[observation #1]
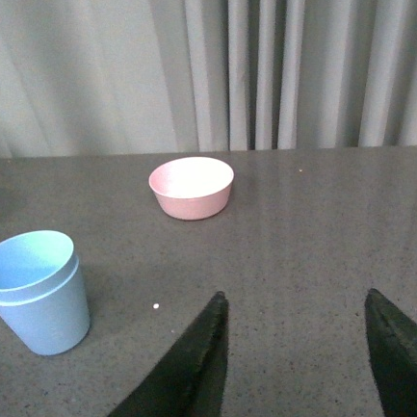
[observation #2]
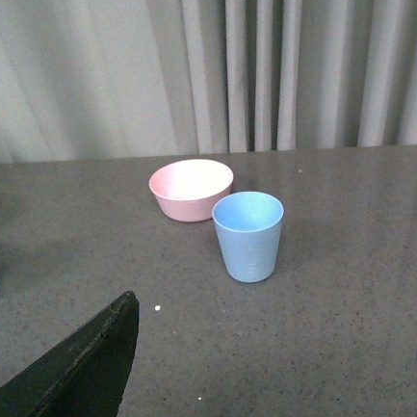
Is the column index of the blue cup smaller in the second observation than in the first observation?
no
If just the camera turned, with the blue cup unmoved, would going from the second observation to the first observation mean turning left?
no
